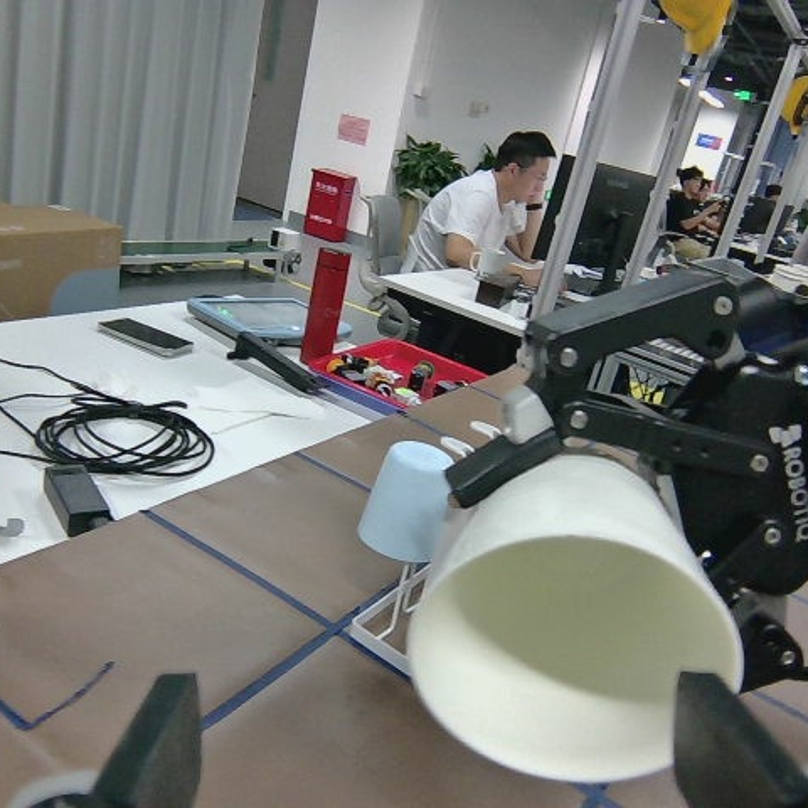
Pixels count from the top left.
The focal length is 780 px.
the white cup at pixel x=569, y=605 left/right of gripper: right
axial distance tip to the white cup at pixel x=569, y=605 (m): 0.053
